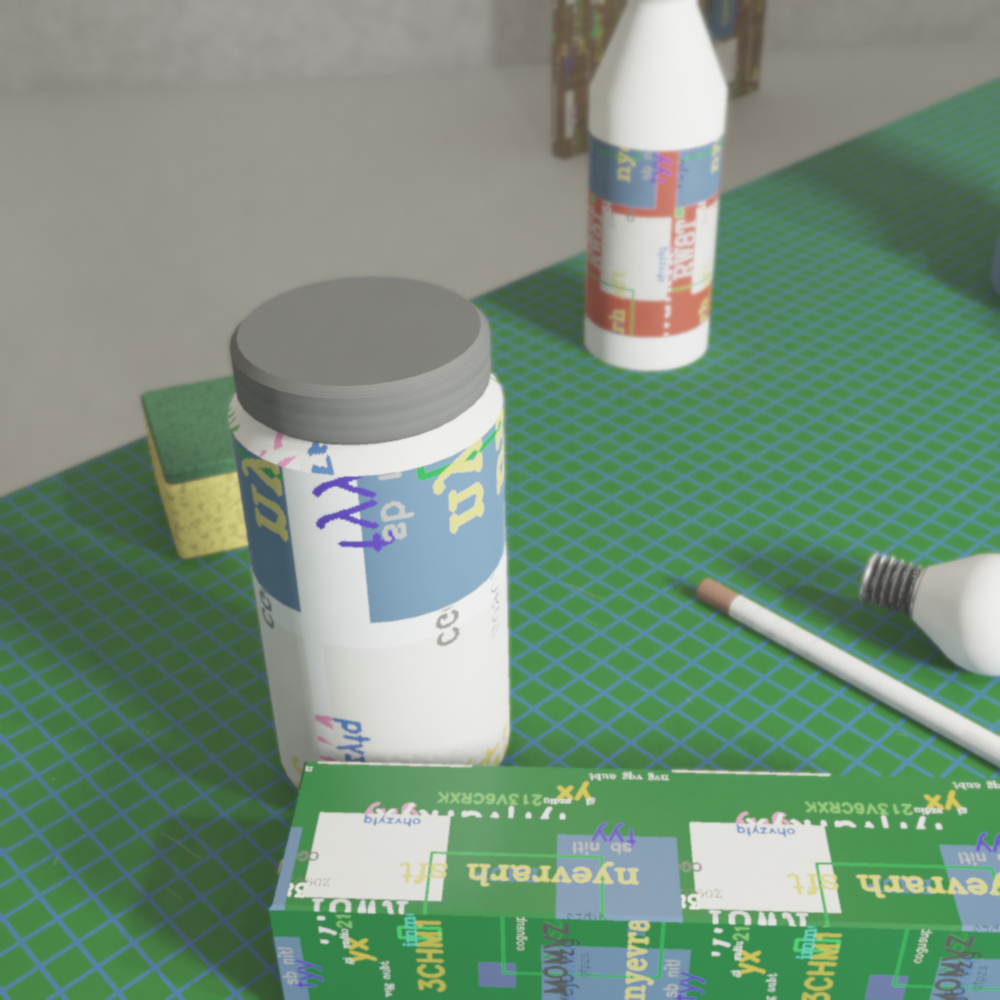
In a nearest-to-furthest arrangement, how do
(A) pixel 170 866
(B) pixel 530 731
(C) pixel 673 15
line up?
1. (A) pixel 170 866
2. (B) pixel 530 731
3. (C) pixel 673 15

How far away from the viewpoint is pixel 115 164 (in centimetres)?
300.0

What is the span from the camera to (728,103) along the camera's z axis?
3.285m

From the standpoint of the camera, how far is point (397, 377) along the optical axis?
0.941 ft

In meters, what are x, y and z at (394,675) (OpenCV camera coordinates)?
(-0.026, 0.043, 0.324)

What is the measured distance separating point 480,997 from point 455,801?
4.4 cm

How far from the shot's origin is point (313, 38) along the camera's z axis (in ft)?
11.423

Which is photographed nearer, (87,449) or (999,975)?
(999,975)

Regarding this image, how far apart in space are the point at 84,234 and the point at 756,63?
1709mm

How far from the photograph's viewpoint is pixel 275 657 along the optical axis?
338 mm

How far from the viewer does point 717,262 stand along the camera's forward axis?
0.662 meters

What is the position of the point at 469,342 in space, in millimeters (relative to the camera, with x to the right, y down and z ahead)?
(-7, -36, 300)

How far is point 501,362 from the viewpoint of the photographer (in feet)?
1.896

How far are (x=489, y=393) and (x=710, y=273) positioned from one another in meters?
0.274

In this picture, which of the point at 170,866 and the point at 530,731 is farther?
the point at 530,731

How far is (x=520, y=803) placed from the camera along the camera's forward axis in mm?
312

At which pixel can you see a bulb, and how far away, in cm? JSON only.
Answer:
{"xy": [945, 604], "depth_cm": 39.2}

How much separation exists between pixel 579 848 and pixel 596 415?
26.5 cm
